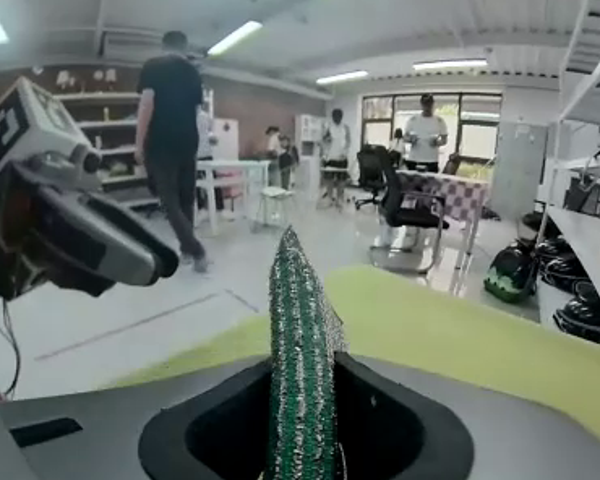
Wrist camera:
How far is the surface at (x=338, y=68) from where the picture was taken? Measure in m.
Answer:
4.38 meters
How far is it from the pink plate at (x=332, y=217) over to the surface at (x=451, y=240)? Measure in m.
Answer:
No pink plate in this image
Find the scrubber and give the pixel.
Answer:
(x=304, y=375)
